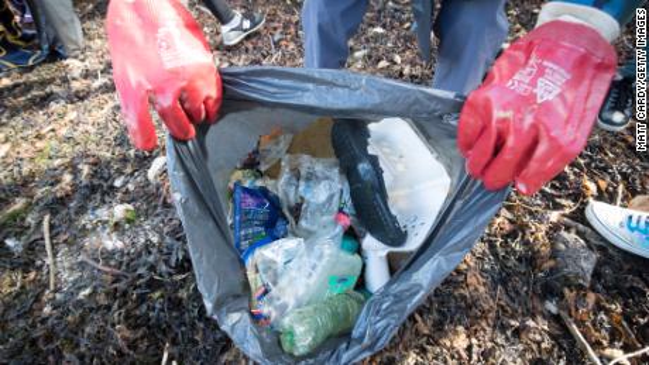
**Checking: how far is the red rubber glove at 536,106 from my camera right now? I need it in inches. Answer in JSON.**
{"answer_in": 26.2}

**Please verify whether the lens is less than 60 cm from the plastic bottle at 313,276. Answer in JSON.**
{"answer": false}

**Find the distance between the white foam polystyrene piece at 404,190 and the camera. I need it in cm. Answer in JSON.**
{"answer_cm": 98.9}

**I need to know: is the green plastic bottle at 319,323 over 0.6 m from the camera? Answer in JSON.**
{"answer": true}

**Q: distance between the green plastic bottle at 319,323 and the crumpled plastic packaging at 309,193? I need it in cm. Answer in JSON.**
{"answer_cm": 22.9}

